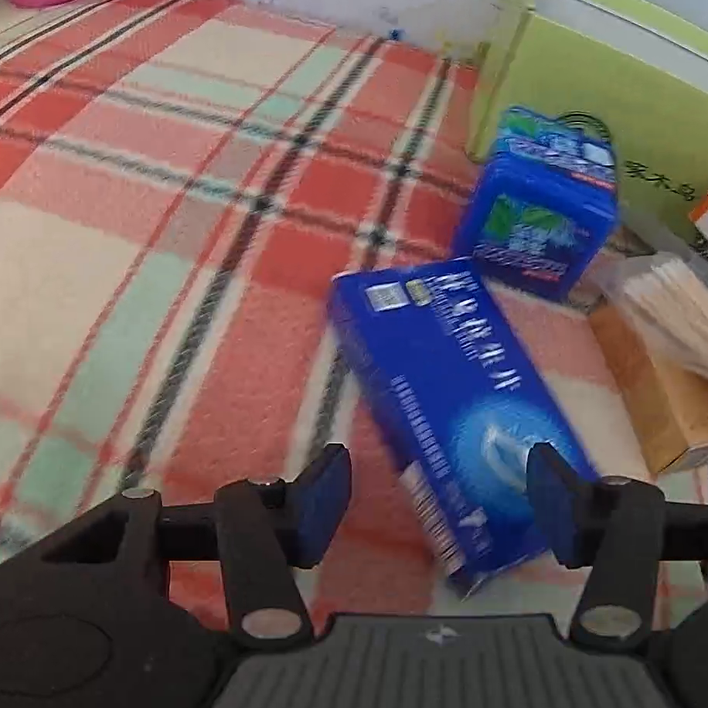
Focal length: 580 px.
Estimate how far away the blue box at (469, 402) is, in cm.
18.4
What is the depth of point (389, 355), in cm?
17.3
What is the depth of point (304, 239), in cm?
22.1
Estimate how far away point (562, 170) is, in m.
0.21
